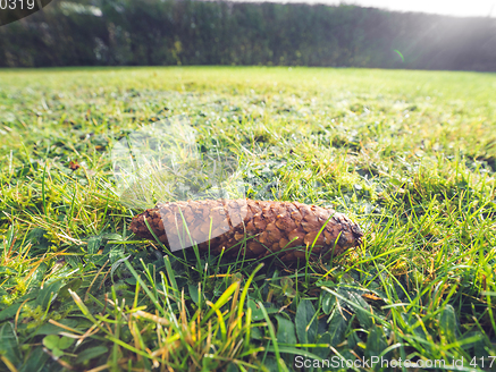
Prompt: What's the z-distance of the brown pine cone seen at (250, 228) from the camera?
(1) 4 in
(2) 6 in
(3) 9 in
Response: (2) 6 in

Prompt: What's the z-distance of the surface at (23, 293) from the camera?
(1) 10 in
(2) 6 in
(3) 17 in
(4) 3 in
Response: (2) 6 in

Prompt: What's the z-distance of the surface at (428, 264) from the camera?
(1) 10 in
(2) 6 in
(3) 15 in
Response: (2) 6 in

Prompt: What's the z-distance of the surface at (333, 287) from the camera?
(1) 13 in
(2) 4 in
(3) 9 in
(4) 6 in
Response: (4) 6 in

